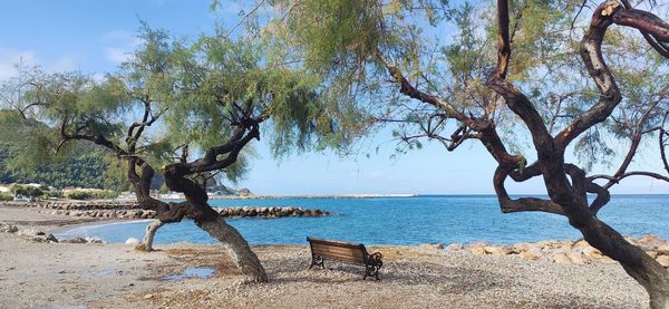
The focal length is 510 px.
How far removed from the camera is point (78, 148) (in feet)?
53.1

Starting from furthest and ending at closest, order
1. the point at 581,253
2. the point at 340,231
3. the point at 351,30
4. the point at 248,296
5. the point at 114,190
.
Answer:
the point at 340,231, the point at 114,190, the point at 581,253, the point at 248,296, the point at 351,30

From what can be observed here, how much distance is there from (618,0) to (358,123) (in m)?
3.50

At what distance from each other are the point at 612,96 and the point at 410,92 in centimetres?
244

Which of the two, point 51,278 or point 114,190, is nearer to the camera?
point 51,278

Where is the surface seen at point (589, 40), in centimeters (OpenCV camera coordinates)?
(278, -124, 562)

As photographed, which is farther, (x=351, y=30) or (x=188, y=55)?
(x=188, y=55)

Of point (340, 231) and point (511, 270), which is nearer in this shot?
point (511, 270)

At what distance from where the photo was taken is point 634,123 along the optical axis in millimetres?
9531

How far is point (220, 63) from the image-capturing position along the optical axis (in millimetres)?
10328

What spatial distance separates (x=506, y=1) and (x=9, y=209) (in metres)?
57.6

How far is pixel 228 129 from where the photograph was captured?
11.1 m

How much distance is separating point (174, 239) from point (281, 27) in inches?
1031

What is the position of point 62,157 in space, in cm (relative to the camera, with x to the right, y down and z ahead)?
(-819, 10, 1552)

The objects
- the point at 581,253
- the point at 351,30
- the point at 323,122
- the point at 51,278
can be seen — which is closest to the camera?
the point at 351,30

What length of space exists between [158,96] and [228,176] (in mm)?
7660

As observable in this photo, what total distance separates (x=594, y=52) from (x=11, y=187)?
281 ft

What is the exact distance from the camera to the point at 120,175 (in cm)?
1906

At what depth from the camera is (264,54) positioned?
764 centimetres

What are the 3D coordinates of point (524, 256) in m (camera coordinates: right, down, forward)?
(6.45, 3.44, 17.45)

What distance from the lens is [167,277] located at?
12008 mm

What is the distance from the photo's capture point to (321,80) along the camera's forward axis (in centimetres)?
693

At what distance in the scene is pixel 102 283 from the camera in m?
11.1
